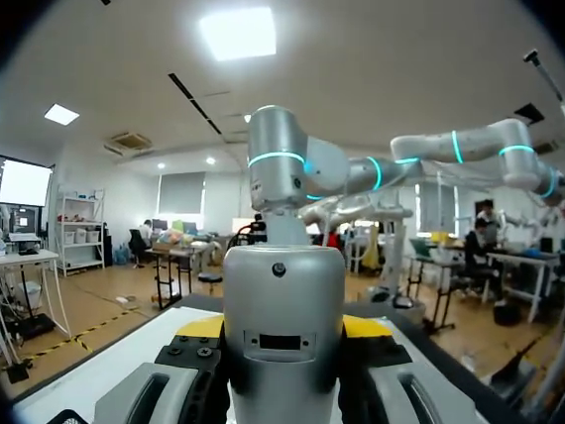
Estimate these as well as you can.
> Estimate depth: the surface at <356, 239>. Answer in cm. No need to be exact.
Approximately 470 cm.
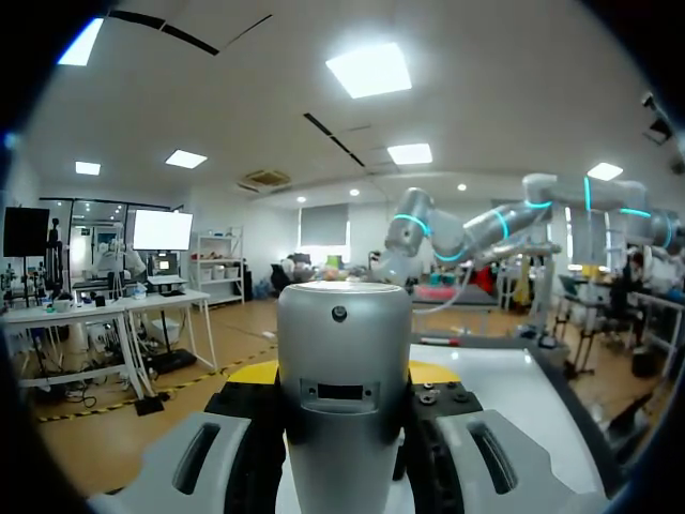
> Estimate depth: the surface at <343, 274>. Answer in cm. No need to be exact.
Approximately 258 cm.
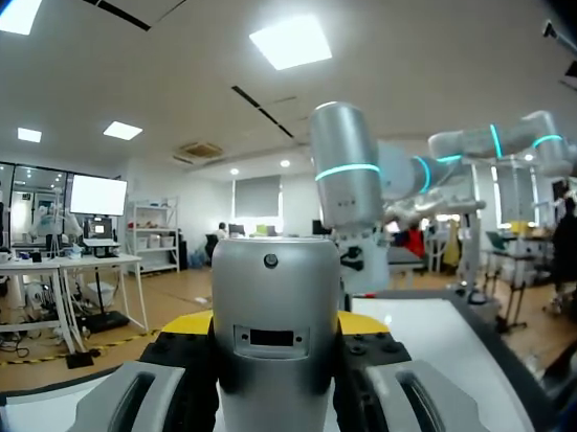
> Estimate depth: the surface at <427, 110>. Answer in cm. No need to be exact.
Approximately 249 cm.
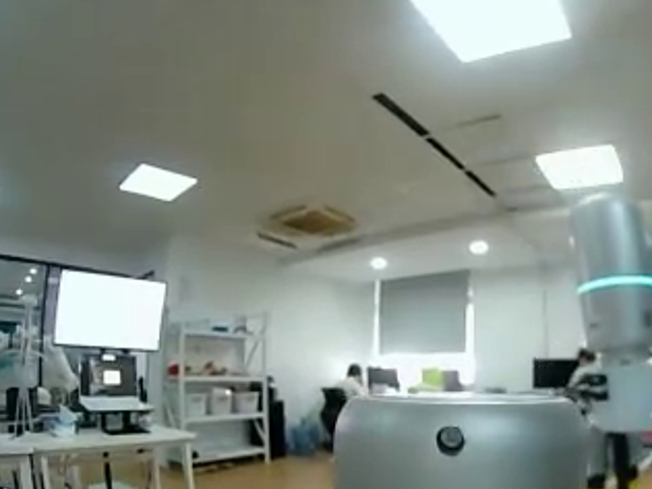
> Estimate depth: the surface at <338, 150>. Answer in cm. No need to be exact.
Approximately 327 cm.
